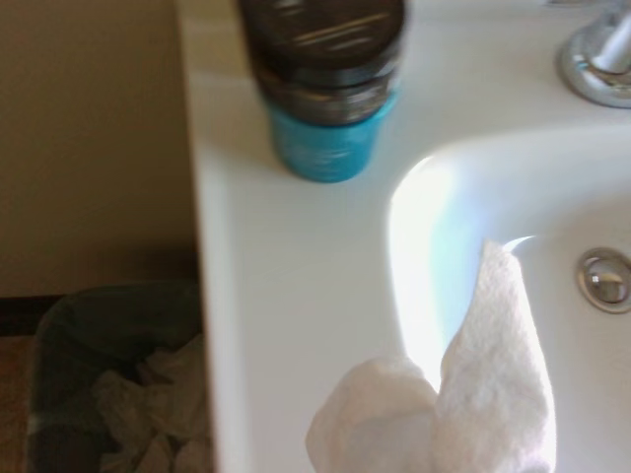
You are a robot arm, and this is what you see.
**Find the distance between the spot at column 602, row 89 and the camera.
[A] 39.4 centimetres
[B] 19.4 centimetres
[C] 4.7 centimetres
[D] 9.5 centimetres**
A

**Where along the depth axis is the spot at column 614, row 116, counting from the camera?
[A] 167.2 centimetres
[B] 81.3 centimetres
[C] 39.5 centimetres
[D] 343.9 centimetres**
C

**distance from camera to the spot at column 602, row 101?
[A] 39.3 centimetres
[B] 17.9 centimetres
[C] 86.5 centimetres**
A

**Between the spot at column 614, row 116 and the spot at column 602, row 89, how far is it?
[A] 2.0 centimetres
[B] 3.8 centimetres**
A

